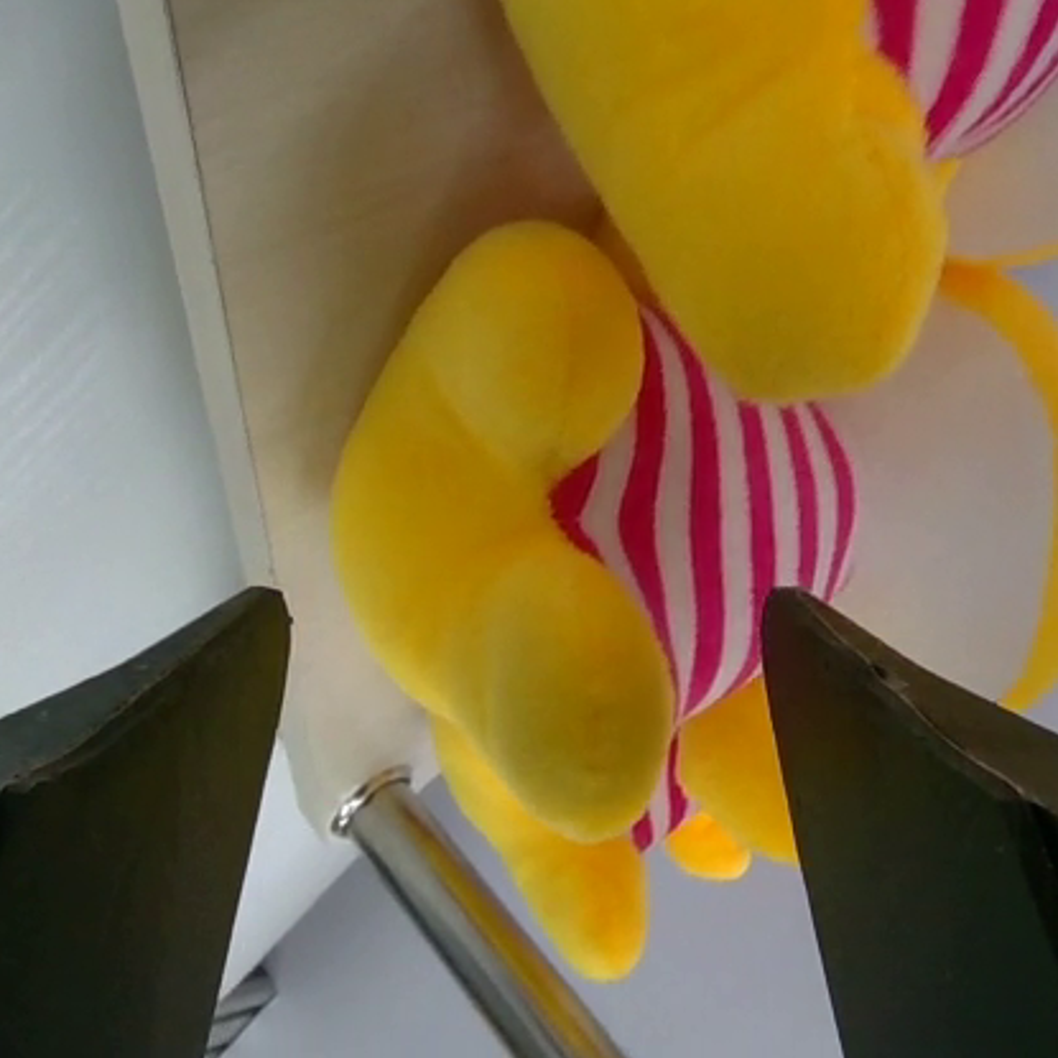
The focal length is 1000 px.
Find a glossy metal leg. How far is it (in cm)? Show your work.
Location: (460, 916)
Edge pixels: (448, 966), (510, 917)
Size in the image = sqrt((510 - 448)^2 + (966 - 917)^2) = 79 px
Real size ≈ 2.2 cm
Depth = focal length * real size / size in the image = 1000 * 2.2 / 79 = 27.8 cm
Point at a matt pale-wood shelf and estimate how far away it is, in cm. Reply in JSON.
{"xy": [281, 225], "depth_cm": 15.4}
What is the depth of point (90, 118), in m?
0.189
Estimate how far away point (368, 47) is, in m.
0.143
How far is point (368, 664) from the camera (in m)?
0.262
